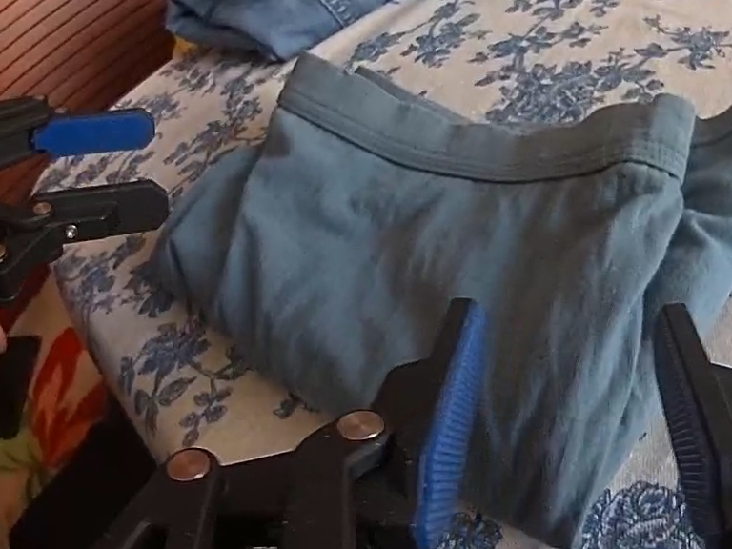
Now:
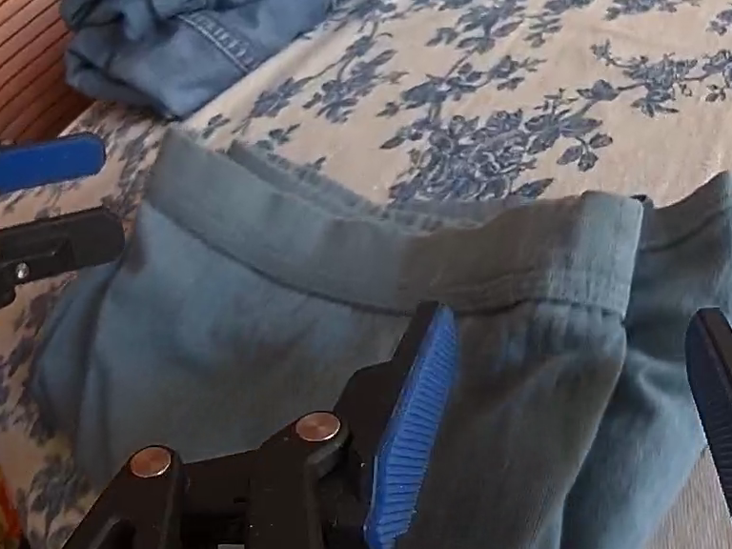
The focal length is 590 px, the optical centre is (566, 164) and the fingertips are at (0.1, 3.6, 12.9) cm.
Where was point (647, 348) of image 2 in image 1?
[696, 207]
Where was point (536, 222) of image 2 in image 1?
[621, 114]
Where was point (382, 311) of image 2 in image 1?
[499, 182]
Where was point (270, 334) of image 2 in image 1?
[405, 201]
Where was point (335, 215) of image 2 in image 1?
[453, 121]
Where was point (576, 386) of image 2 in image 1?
[653, 217]
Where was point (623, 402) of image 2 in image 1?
[681, 238]
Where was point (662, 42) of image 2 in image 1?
[701, 18]
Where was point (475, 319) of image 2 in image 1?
[575, 180]
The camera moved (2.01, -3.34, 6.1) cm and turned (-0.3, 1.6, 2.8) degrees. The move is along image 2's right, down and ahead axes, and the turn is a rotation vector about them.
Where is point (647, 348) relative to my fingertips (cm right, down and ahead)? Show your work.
Match in image 1: (696, 207)
Lens distortion: small
With the camera's turn undone = (696, 207) rotated by (0.3, -1.6, -2.8) degrees = (681, 198)
Disparity in y = 198 - 348 = -150 px
Pixels from centre = 198 - 164 = 34 px
Depth = (focal length × move down - pixels from centre × move ahead) / disparity = (590 × (-3.34) - 34 × 6.1) / (-150) = (-1970.6 - 207.4) / (-150) = -2178 / (-150) = 14.5 cm
Right of the camera ≈ 2.1 cm
Down from the camera ≈ 4.7 cm
From the fingertips = (right, down, depth) - fingertips = (2.1, 4.7, 14.5) - (0.1, 3.6, 12.9) = (2.0, 1.1, 1.6) cm
Would the fingertips close on that exact spot? maybe
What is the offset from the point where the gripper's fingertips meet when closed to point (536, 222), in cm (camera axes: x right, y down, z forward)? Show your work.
Match in image 1: (621, 114)
Lens distortion: small
With the camera's turn undone = (621, 114) rotated by (0.3, -1.6, -2.8) degrees = (602, 109)
Disparity in y = 109 - 222 = -113 px
Pixels from centre = 109 - 164 = -55 px
Depth = (focal length × move down - pixels from centre × move ahead) / disparity = (590 × (-3.34) - (-55) × 6.1) / (-113) = (-1970.6 - (-335.5)) / (-113) = -1635.1 / (-113) = 14.5 cm
Right of the camera = (x - centre x) × depth / focal length = (536 - 566) × 14.5 / 590 = -0.7 cm
Down from the camera = (y - centre y) × depth / focal length = (222 - 164) × 14.5 / 590 = 1.4 cm
From the fingertips = (right, down, depth) - fingertips = (-0.7, 1.4, 14.5) - (0.1, 3.6, 12.9) = (-0.8, -2.2, 1.6) cm
Would the fingertips close on that exact spot? no
